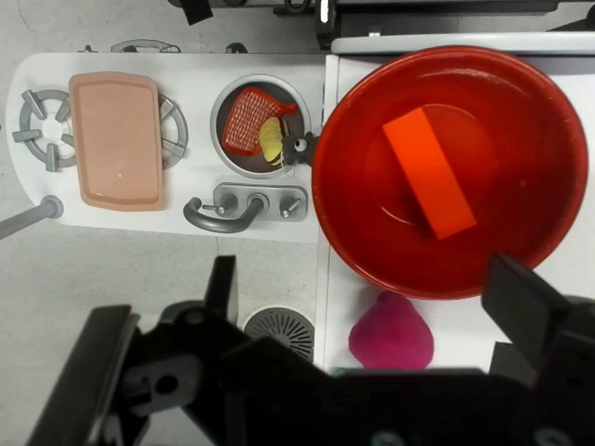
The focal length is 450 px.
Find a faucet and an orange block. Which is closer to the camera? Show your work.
Faucet: pixel (216, 225), depth ≈ 61.1 cm
Orange block: pixel (409, 131), depth ≈ 30.6 cm
Comparison: 30.6 < 61.1
Closer to the camera: orange block
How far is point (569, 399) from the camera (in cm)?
7.8
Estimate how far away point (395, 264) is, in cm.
31.9
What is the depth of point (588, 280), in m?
0.331
